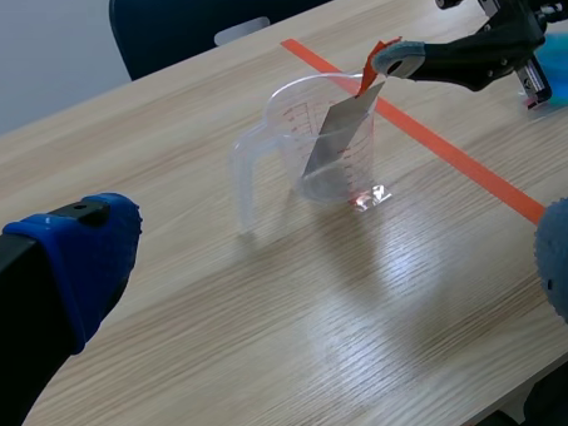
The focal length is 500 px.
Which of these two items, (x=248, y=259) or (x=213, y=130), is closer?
(x=248, y=259)

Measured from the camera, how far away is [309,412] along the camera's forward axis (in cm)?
30.5

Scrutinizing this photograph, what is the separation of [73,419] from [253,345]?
132 millimetres

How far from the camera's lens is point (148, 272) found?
41.8 centimetres

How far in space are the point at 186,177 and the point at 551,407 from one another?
43.8 cm

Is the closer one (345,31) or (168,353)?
(168,353)

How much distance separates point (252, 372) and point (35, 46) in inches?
41.98

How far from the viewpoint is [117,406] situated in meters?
0.33

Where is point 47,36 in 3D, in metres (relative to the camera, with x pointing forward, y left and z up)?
(1.140, 0.543, 0.404)

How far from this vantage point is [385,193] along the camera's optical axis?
1.421 feet

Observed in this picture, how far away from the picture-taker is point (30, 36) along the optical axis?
43.38 inches

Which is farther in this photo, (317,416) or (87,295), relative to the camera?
(317,416)

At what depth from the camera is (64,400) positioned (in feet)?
1.13

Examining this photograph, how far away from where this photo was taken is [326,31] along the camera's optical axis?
68.7 centimetres

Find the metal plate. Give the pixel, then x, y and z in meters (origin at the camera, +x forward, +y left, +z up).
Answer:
(335,138), at (0.368, -0.038, 0.055)

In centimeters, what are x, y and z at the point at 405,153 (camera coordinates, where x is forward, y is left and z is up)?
(46.8, -11.5, 5.6)

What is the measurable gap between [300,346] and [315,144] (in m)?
0.15

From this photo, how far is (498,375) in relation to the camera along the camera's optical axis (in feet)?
0.98
